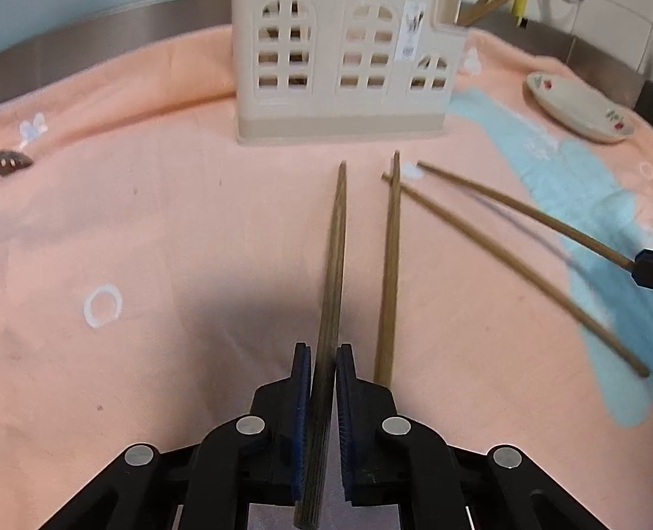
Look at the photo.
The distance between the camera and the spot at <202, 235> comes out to 205 mm.
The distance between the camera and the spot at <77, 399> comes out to 131 mm.
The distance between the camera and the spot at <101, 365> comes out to 145 mm.
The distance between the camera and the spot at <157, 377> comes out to 147 mm.
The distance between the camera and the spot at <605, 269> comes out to 216 mm.
